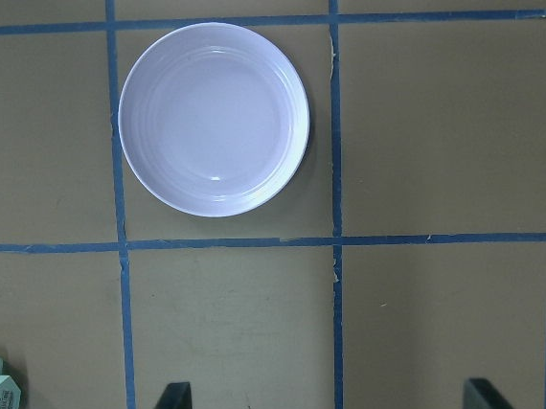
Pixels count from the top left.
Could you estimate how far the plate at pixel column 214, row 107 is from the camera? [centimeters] Roughly 48.7 centimeters
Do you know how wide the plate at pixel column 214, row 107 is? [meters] Roughly 0.201 meters
